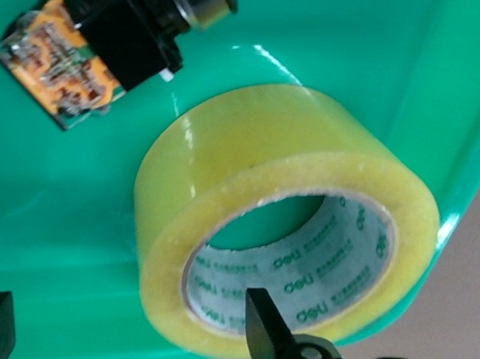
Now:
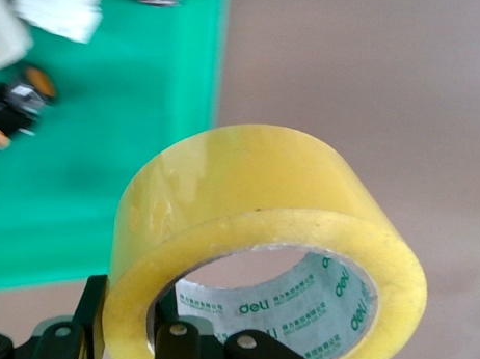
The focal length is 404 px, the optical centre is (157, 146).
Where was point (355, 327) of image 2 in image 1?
moved
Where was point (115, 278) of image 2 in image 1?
moved
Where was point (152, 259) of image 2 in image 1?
moved
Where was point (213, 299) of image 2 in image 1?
moved
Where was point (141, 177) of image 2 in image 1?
moved
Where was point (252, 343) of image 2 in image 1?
on the gripper
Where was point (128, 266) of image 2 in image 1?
moved
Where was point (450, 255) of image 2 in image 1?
out of view
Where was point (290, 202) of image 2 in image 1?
moved
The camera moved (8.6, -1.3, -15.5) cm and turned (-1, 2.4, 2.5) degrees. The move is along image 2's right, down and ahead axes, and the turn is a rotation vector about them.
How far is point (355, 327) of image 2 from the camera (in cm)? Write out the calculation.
Same point in image 1: it moved, so can't triangulate
Depth ≈ 14.5 cm
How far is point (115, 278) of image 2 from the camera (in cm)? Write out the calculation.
Same point in image 1: it moved, so can't triangulate
Depth ≈ 12.3 cm
